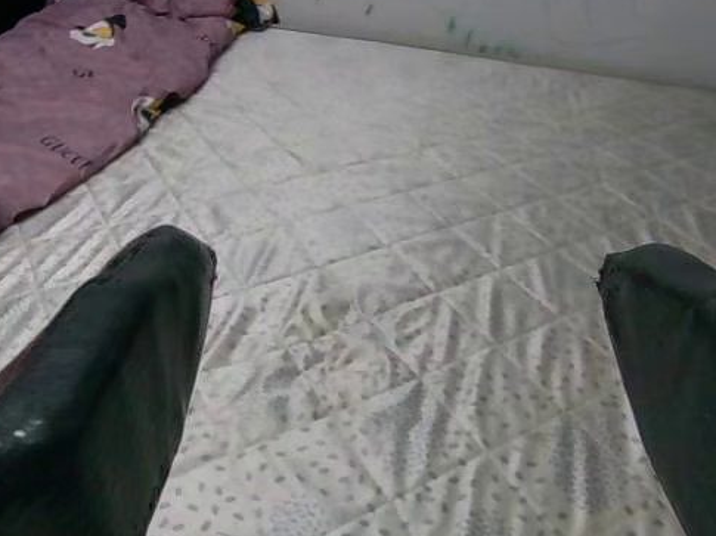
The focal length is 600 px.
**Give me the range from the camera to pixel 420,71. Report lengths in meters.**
Close to 1.150 meters.

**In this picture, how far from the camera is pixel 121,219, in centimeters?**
Somewhere near 73.6 centimeters.

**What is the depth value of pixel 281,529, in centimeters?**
Somewhere near 45.1 centimeters.

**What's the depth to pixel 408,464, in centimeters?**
49.9 centimeters.

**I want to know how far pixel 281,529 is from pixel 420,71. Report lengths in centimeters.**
Looks like 92.1 centimeters.

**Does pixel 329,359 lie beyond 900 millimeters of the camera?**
No.

